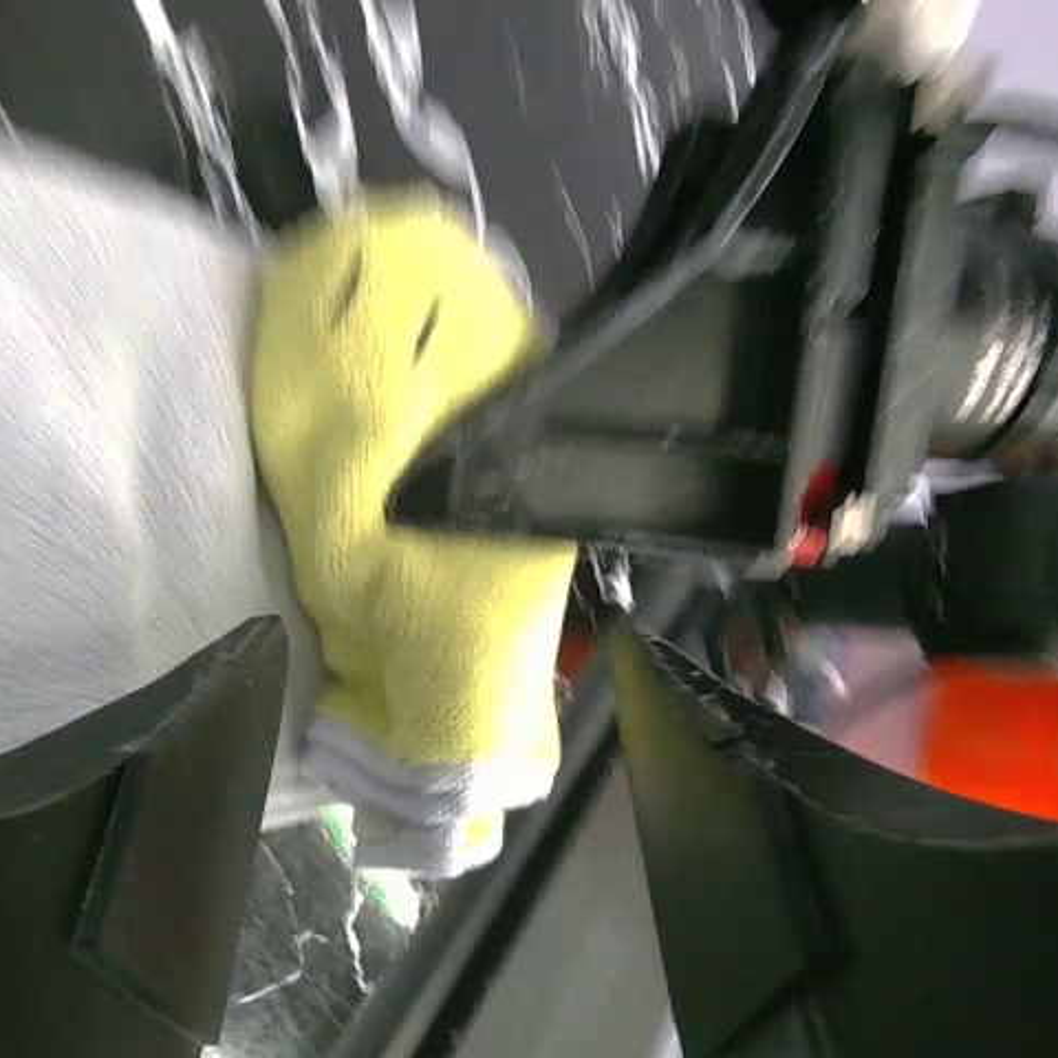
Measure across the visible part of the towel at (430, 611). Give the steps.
Real size ≈ 13.0 cm
Edge pixels: (371, 200), (468, 869)
Size in pixels = √((468 - 371)² + (869 - 200)²) = 676 px
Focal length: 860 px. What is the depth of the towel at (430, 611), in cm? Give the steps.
Distance = focal length × real size / size in pixels = 860 × 13.0 / 676 = 16.5 cm
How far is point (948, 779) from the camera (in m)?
0.693
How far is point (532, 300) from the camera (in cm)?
27.6
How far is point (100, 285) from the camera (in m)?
0.161
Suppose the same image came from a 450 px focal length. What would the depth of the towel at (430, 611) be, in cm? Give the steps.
Distance = focal length × real size / size in pixels = 450 × 13.0 / 676 = 8.7 cm
